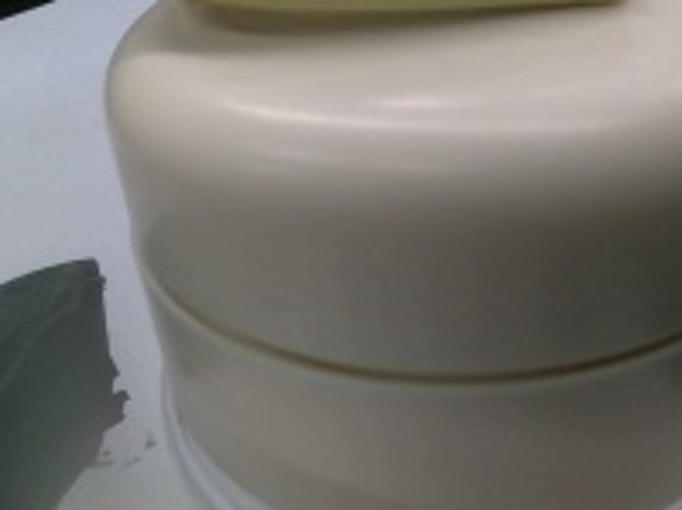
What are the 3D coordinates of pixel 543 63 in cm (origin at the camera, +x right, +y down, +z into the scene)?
(1.7, -1.6, 6.1)

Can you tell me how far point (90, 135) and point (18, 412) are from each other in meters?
0.301

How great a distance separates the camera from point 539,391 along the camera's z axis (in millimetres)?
61

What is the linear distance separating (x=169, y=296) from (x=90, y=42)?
0.426 m

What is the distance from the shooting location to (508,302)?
0.054 meters

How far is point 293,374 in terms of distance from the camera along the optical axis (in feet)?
0.202

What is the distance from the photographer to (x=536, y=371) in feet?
0.196

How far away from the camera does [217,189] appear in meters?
0.056

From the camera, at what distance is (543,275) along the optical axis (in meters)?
0.051

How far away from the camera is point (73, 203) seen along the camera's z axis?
290mm

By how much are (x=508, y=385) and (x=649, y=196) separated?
1.9 cm

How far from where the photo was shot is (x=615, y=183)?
0.170ft

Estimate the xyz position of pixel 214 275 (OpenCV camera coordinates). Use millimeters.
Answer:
(-10, 2, 60)

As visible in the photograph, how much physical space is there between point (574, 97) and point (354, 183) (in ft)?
0.060

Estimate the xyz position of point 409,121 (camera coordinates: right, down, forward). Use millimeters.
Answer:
(5, -10, 57)

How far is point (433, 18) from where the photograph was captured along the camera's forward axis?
7.1cm
